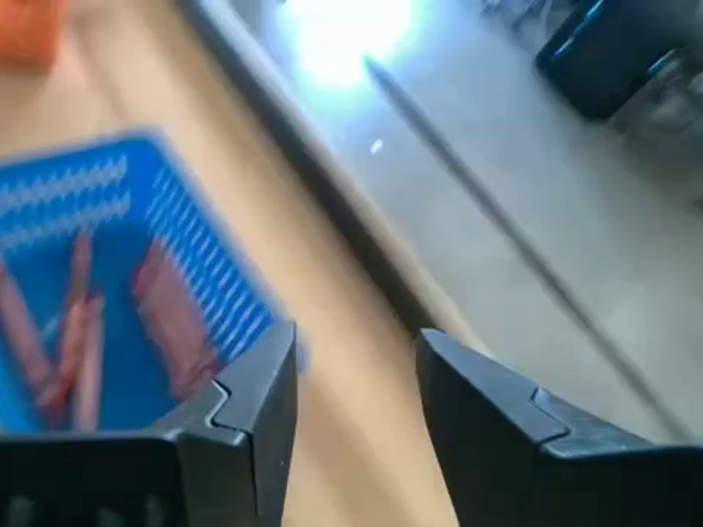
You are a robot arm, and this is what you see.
1. need distance pixel (415, 82) to pixel (646, 50)
Use meters.
1.11 meters
2. Does pixel (469, 32) appear deeper in the image than pixel (500, 387)?
Yes
3. For pixel (579, 281) and pixel (646, 50), which is farther from the camera?
Pixel (646, 50)
4. does pixel (308, 65) exceed 1 meter in distance from the camera
Yes
5. I want the one farther from the camera, pixel (497, 400) or pixel (415, 82).
Pixel (415, 82)
